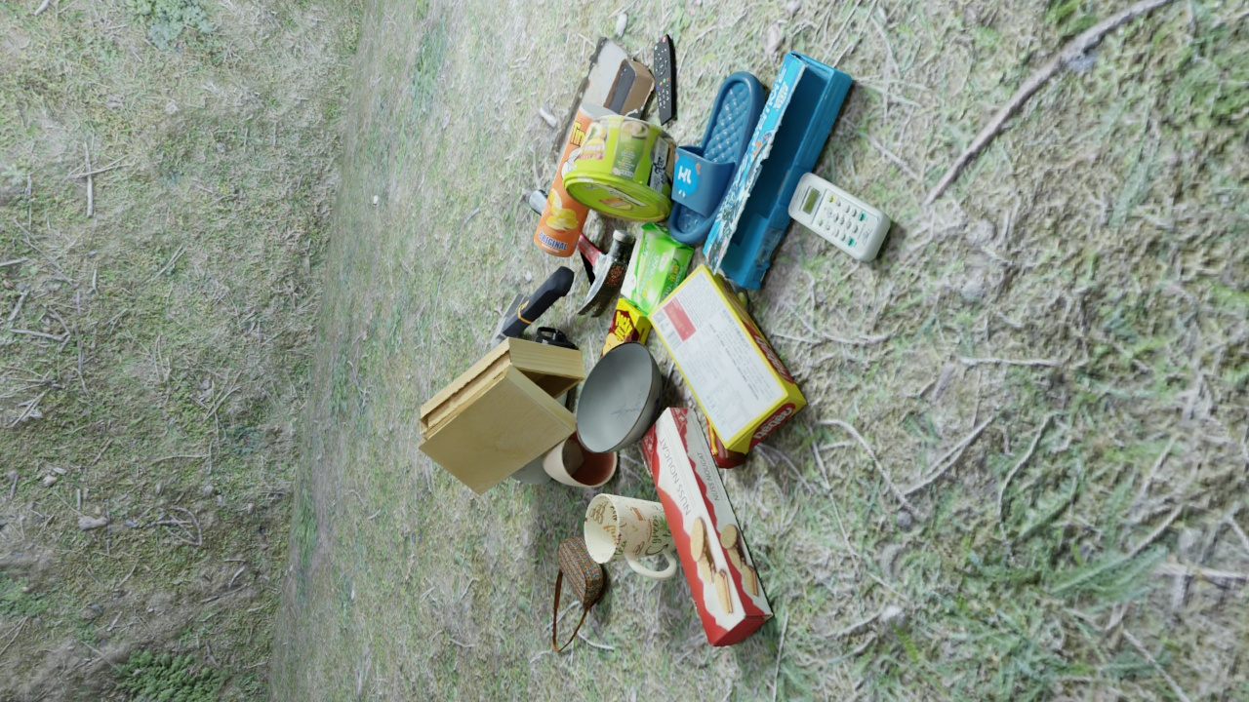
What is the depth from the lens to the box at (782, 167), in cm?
96.5
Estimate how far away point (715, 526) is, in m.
0.995
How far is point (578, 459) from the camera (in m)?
1.208
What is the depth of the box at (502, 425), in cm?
126.3
